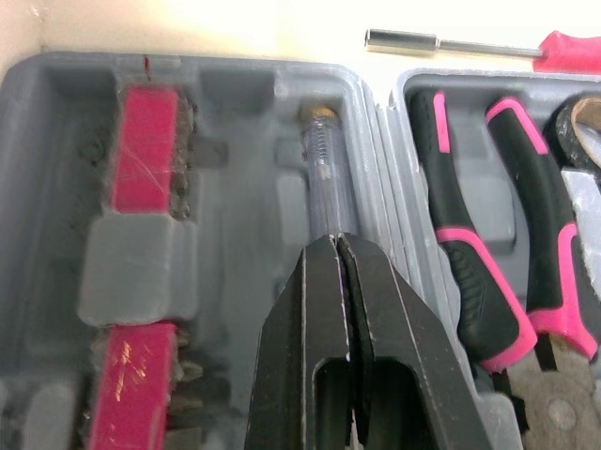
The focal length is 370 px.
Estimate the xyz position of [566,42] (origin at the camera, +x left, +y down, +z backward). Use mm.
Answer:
(-125, -86, -172)

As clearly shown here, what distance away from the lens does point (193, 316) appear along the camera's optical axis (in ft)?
0.33

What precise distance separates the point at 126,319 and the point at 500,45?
0.668 feet

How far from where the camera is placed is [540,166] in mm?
132

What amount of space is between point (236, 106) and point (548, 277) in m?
0.12

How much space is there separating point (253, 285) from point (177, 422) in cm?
4.0

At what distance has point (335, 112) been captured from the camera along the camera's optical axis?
5.18 inches

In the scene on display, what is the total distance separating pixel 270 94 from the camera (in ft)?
0.43

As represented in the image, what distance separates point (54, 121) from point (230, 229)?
0.224 feet

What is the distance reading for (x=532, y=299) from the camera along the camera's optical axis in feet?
0.38

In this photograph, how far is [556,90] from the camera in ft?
0.49

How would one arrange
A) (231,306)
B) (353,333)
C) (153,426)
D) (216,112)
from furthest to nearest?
(216,112) → (231,306) → (153,426) → (353,333)

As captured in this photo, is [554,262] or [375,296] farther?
[554,262]

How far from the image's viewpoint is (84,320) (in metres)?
0.09

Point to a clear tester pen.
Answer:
(325, 183)

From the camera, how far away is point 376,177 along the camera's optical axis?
0.12m

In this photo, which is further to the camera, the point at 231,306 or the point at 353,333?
the point at 231,306

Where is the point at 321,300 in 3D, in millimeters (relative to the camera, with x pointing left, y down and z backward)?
(-4, 14, -66)
